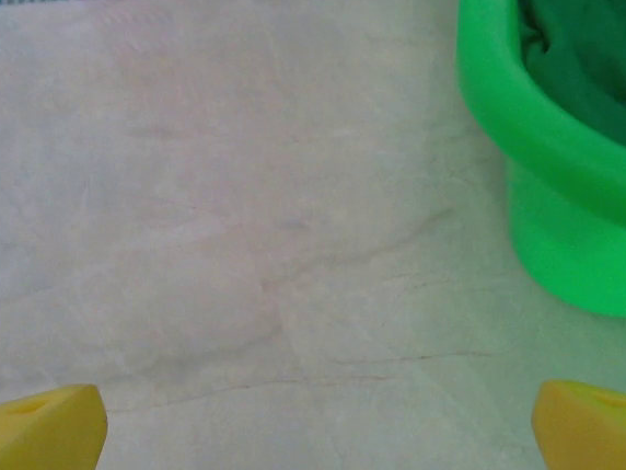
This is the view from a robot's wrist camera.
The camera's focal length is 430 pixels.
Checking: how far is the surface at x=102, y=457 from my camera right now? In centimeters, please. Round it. Roughly 15 cm
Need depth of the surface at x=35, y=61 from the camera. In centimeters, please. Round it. Roughly 33 cm
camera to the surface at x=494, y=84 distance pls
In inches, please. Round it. Roughly 4 in
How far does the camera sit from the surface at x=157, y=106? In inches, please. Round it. Roughly 11 in
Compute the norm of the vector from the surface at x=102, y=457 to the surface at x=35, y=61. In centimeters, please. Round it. Roughly 31 cm
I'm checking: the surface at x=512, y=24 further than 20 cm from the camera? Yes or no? No
